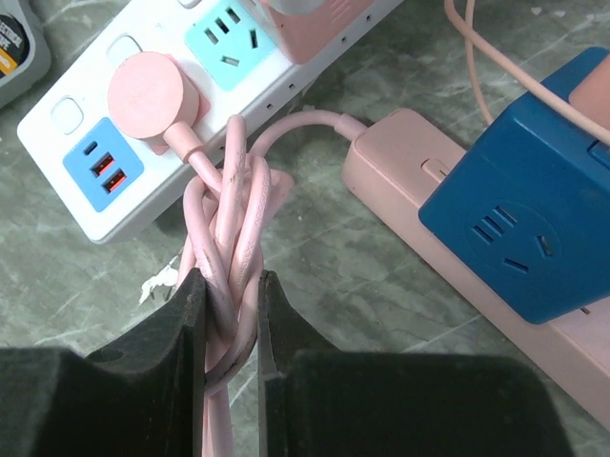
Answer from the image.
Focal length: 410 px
| deeper of the pink power strip near x=588, y=347 and the white power strip near x=151, y=24 | The white power strip |
